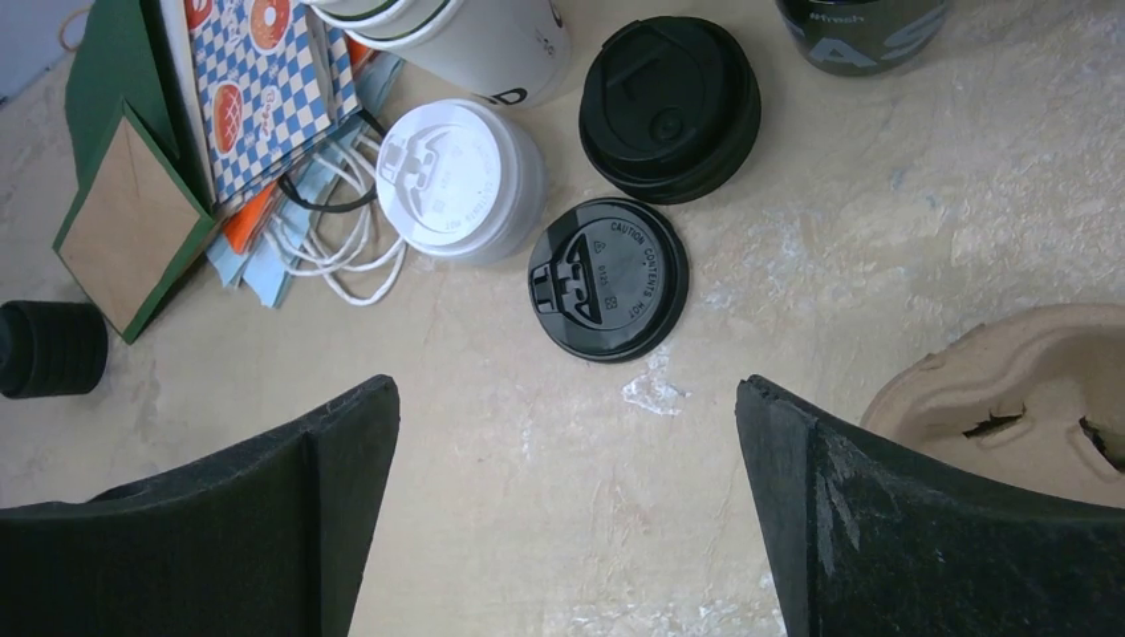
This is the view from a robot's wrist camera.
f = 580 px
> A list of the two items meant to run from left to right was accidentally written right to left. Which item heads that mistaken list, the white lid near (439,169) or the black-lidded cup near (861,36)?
The black-lidded cup
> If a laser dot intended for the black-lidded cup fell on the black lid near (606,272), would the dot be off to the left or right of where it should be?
Left
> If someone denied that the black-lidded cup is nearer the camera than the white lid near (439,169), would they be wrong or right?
Wrong
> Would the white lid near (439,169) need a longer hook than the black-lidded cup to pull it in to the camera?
Yes
